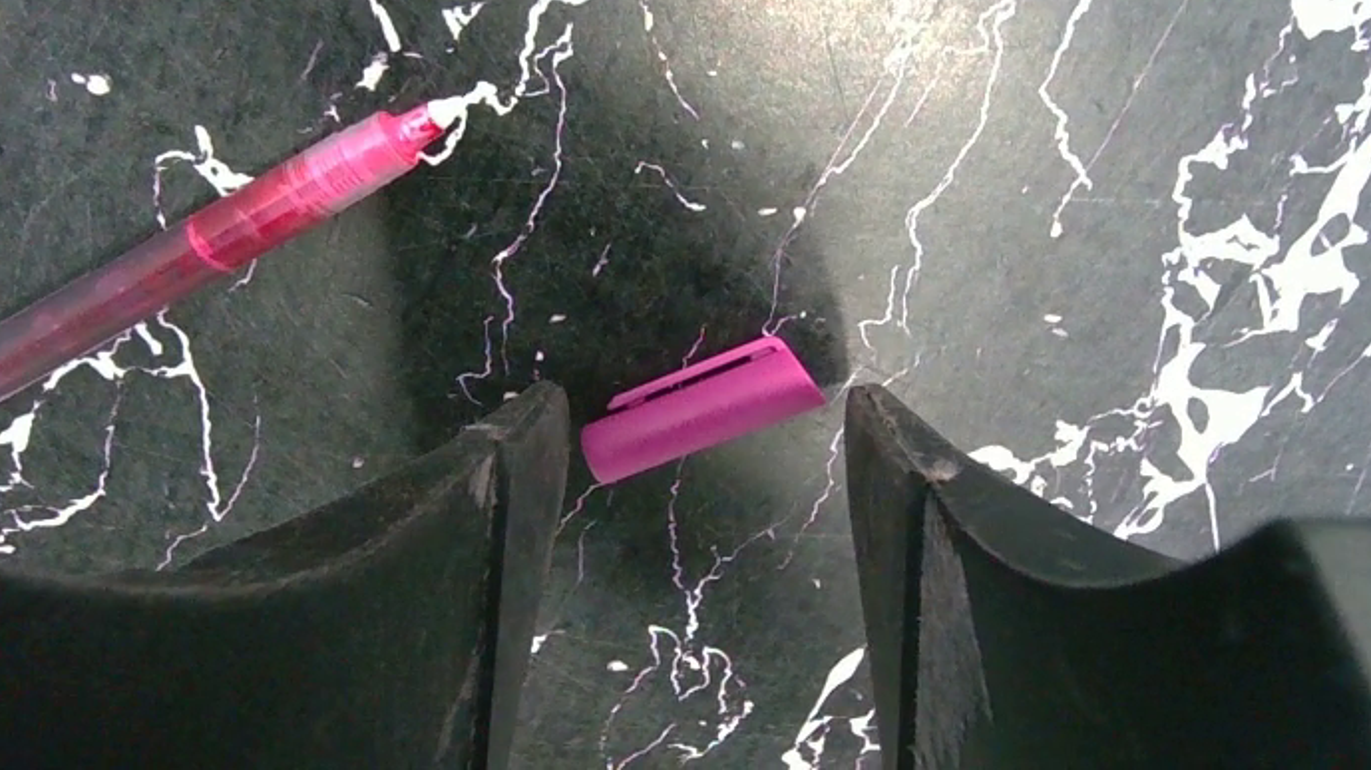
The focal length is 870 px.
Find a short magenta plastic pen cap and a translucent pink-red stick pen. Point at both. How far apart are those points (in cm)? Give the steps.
Short magenta plastic pen cap: at (705, 408), depth ≈ 15.0 cm
Translucent pink-red stick pen: at (162, 273), depth ≈ 12.5 cm
Difference in the image plane ≈ 8.2 cm
Depth difference = 15.0 − 12.5 = 2.5 cm
Distance = √(difference in the image plane² + depth difference²) = √(8.2² + 2.5²) = 8.6 cm
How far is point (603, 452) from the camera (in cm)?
15.1
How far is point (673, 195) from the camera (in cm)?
14.2
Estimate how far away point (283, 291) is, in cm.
13.7
